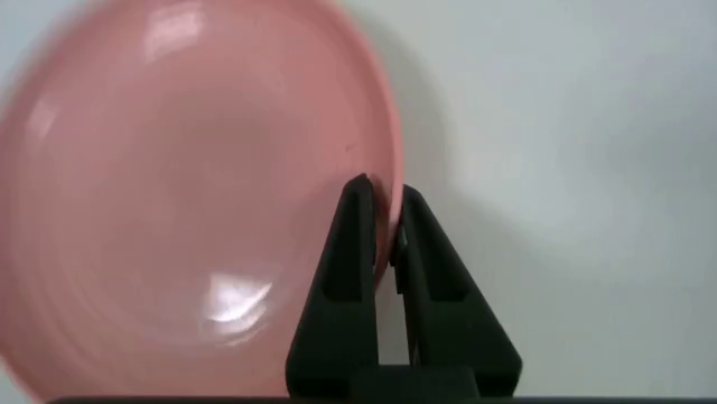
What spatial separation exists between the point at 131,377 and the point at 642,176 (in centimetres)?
21.7

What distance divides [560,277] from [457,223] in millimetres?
40

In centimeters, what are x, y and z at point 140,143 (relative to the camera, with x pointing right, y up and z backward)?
(-9.9, 2.8, -17.0)

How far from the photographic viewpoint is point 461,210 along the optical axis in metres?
0.137

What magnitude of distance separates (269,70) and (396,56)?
0.177ft

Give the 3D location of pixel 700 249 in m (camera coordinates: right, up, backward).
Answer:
(0.118, -0.015, -0.123)

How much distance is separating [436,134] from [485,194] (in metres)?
0.030

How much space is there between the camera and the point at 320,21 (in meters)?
0.144

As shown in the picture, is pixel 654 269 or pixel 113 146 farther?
pixel 113 146

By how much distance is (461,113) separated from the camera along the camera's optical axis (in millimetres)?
143

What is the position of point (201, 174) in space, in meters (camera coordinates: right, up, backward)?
(-0.070, 0.013, -0.167)

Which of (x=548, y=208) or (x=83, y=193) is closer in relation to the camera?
(x=548, y=208)

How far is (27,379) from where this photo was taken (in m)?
0.143

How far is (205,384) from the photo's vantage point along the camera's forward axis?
0.152m

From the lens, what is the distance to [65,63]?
0.171 metres

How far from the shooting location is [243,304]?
15.8cm

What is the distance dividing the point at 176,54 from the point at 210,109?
0.031m

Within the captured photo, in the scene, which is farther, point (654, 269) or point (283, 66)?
point (283, 66)

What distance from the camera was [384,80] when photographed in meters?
0.128

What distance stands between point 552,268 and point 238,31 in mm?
159

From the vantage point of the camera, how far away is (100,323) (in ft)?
0.531
